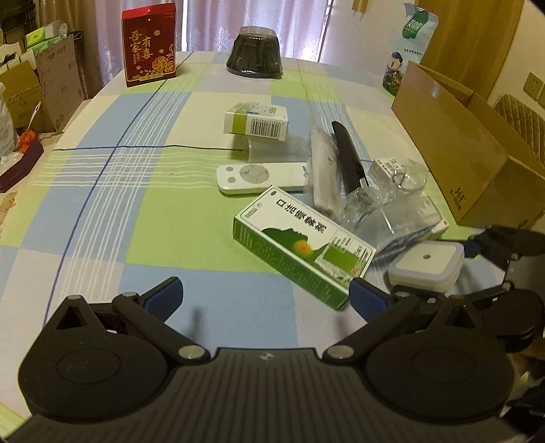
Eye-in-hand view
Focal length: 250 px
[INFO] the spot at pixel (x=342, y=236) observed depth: 20.7 centimeters.
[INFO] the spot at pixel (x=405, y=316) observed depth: 7.5 centimeters.
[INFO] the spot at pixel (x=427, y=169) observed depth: 35.9 centimeters.
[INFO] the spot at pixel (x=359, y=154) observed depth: 34.6 centimeters.
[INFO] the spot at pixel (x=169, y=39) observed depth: 37.1 centimeters.
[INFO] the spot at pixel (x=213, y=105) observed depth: 38.2 centimeters.
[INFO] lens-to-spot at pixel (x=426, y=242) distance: 21.4 centimeters.
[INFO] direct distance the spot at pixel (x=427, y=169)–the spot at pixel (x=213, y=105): 37.2 centimeters.
